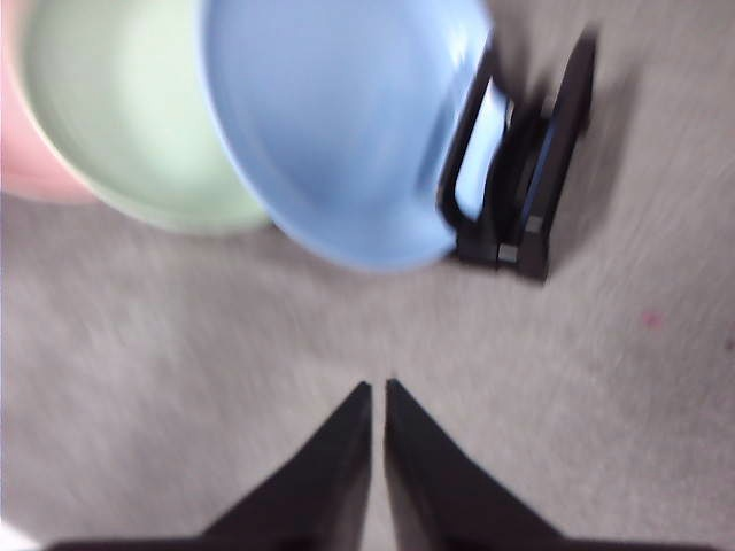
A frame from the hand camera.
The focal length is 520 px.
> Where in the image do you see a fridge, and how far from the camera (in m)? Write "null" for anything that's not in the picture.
null
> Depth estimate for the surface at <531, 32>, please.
Around 0.376m
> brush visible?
No
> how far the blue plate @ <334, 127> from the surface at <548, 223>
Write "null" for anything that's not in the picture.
Around 0.125m
